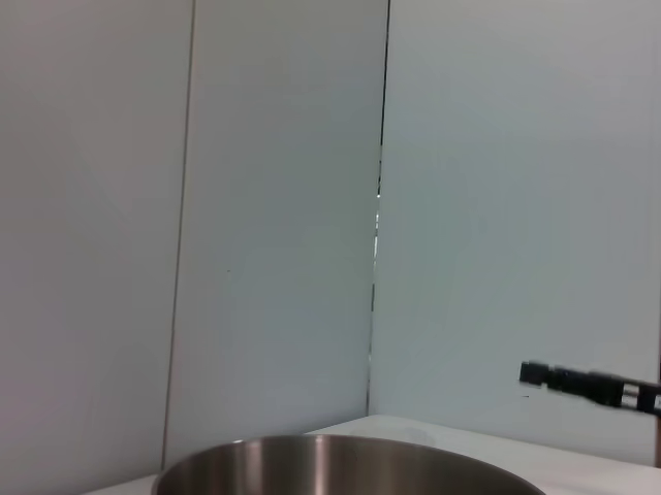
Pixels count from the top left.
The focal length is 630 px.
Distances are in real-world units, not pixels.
**How far off is pixel 401,161 from pixel 426,112? Reply in plain English.**
About 7.8 centimetres, straight-line.

**Given pixel 622,145 and pixel 64,87, return the one farther from the camera. Reply in plain English.**
Pixel 622,145 lies farther out.

**What's the camera depth reading for pixel 454,406? Reply in plain English.**
Around 87.8 centimetres.

